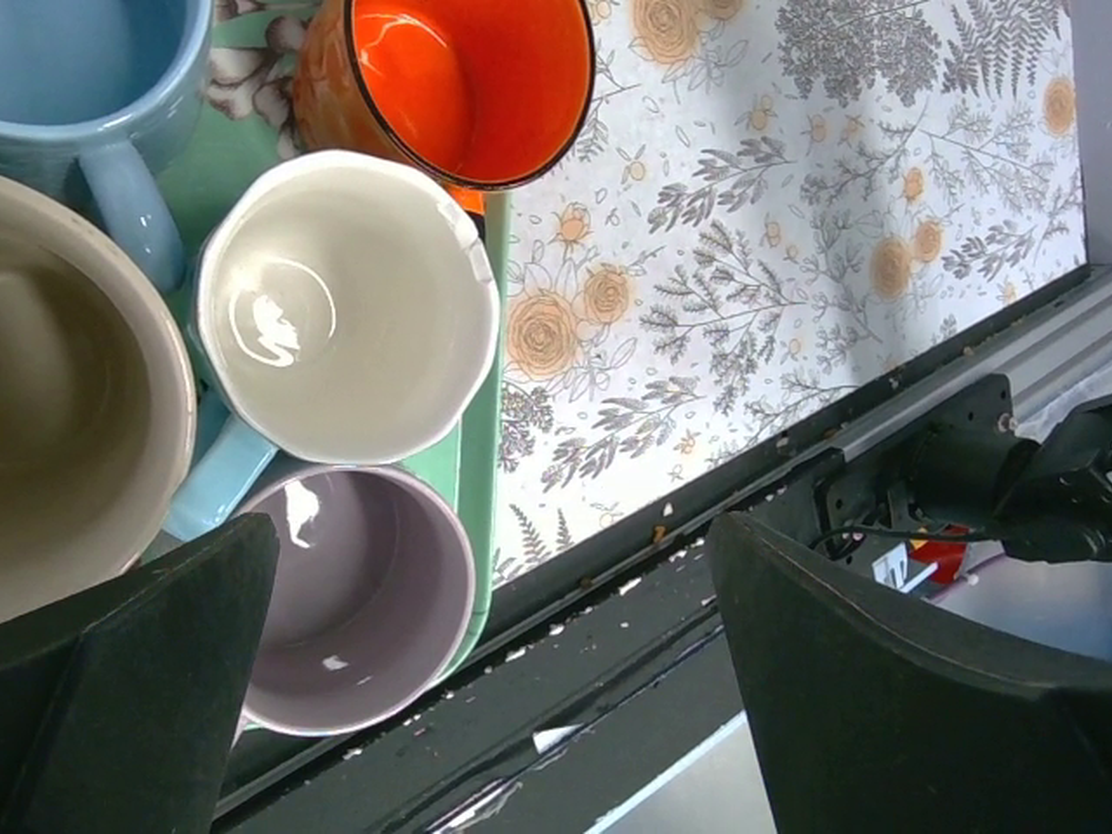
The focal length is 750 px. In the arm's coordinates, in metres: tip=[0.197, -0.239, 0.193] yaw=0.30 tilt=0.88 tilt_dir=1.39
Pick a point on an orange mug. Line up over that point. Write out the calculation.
Orange mug: at (440, 82)
Where the gripper would land: (382, 468)
Error right in the image: about 0.064 m
Error up in the image: about 0.142 m
Image right, in the arm's axes = (cos(yaw), sin(yaw)) = (cos(0.30), sin(0.30)) = (0.955, 0.296)
Image up, in the arm's axes = (-sin(yaw), cos(yaw)) = (-0.296, 0.955)
Move = error right * image right + error up * image up = 0.064 * (0.955, 0.296) + 0.142 * (-0.296, 0.955) = (0.019, 0.155) m
Goal = tip + move = (0.197, -0.239) + (0.019, 0.155) = (0.216, -0.084) m
Length of the move = sqrt(0.019^2 + 0.155^2) = 0.156 m
Lined up before the move (within 0.02 m)? 0.156 >= 0.02, so no
